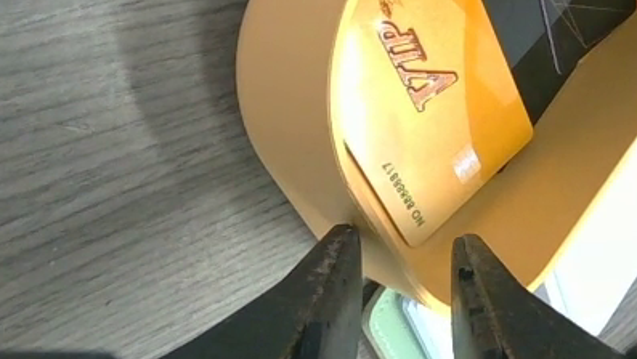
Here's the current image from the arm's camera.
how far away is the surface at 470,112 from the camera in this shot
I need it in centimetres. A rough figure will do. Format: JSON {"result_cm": 19}
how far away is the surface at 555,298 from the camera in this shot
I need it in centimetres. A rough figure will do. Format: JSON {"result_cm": 24}
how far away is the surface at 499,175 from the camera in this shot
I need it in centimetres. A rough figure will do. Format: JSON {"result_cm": 21}
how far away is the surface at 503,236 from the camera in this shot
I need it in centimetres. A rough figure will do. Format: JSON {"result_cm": 19}
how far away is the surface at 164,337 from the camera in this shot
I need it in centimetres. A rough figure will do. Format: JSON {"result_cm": 17}
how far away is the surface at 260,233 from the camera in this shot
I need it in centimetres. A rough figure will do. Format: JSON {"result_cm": 18}
